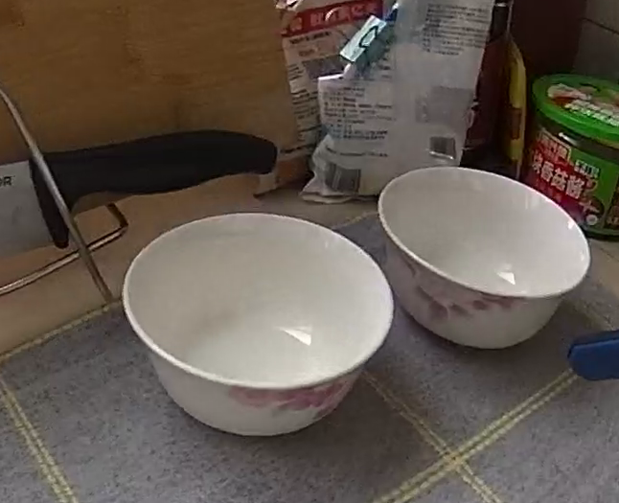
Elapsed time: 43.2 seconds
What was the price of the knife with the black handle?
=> The photo cannot tell.
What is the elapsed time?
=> 43.2 seconds.
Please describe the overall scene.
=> White bowls with pink floral decoration rest on a grey cloth marked with yellow lines. Behind them are a wooden board, a black-handled knife by a metal wire rack, and some printed plastic packaging. A jar with a green lid stands at the right, and part of a blue object appears at the right edge.
At what distance from the camera does point (347, 371) appear?
=> around 26.4 cm
distance from point (347, 371) to the green-lidded jar at pixel (600, 156)?
=> around 27.1 cm
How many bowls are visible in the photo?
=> Two bowls.
Is the green-lidded jar at pixel (600, 156) more than 23 cm from where the picture was taken? (yes/no)
=> yes
